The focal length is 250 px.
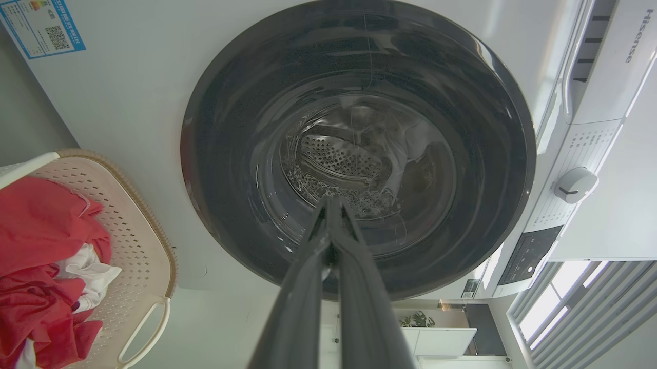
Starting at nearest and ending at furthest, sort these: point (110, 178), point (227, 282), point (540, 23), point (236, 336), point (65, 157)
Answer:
1. point (540, 23)
2. point (65, 157)
3. point (110, 178)
4. point (227, 282)
5. point (236, 336)

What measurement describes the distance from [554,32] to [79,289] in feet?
2.239

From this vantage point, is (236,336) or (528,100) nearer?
(528,100)

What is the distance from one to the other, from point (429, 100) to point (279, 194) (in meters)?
0.270

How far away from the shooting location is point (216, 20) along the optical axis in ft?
0.892

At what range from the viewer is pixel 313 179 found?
1.437ft

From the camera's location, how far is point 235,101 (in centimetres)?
30.1

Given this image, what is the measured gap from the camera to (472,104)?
0.273 m

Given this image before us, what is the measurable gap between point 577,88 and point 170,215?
0.641 meters

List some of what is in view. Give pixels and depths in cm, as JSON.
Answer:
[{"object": "big white front-loading washing machine", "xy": [128, 102], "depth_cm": 34.3}]

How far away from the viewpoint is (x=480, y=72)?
0.818 ft

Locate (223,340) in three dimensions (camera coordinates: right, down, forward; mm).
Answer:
(-387, 532, 902)

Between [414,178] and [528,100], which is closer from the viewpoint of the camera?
[528,100]

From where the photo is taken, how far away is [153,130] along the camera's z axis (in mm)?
364

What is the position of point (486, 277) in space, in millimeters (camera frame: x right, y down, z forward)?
(308, 160, 481)

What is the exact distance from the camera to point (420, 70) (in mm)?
264

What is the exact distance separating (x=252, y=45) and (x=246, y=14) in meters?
0.040

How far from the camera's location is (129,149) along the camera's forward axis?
39.1 centimetres
